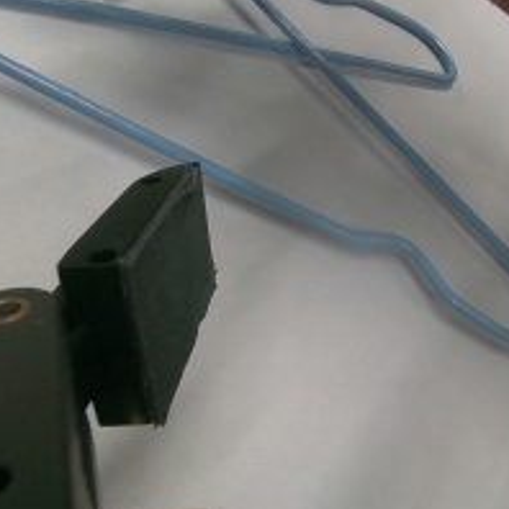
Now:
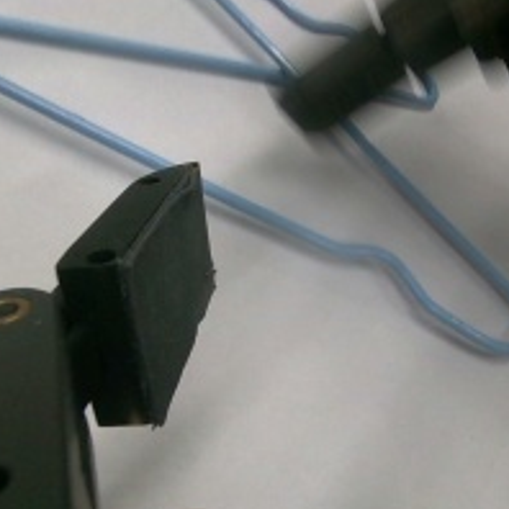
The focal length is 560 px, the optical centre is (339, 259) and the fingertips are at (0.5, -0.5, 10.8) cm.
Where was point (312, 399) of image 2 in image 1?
[323, 398]
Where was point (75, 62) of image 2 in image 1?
[67, 31]
